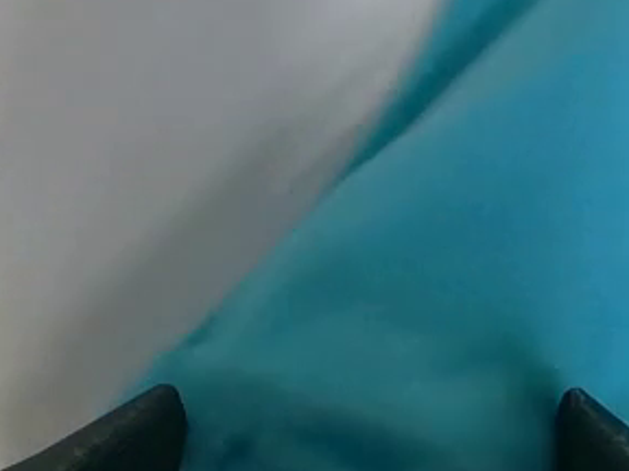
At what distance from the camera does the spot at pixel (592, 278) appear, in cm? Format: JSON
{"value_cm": 15.3}

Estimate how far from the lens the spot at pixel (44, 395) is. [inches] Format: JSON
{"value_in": 6.4}

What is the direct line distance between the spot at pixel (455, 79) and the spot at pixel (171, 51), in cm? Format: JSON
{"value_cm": 5.4}

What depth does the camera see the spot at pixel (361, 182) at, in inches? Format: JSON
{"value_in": 6.1}

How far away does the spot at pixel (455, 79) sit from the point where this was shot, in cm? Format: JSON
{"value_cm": 17.1}

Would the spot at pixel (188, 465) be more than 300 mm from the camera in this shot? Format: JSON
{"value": false}

